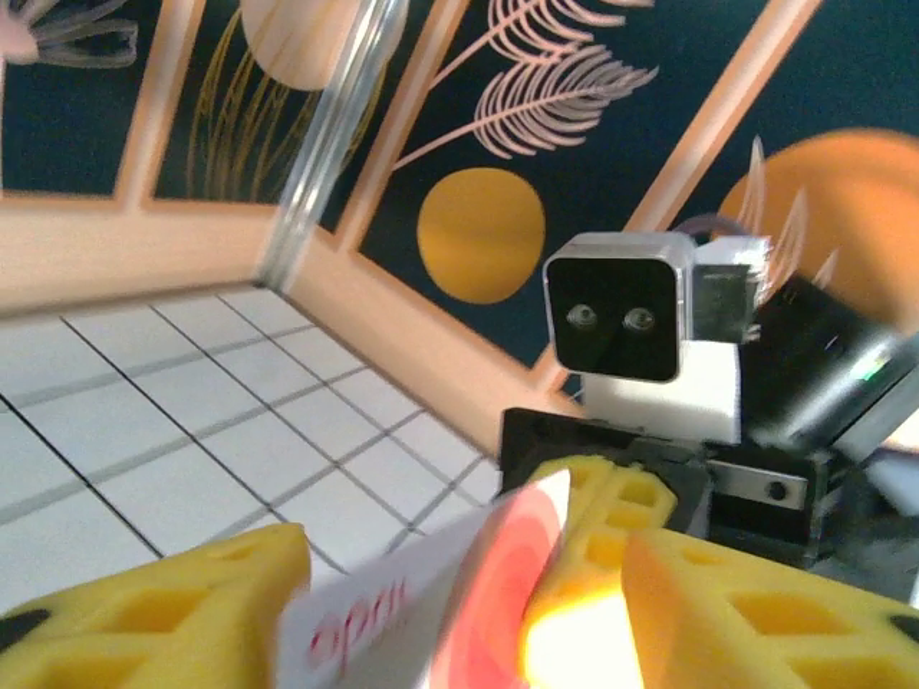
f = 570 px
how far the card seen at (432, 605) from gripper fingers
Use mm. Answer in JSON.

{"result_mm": 10}

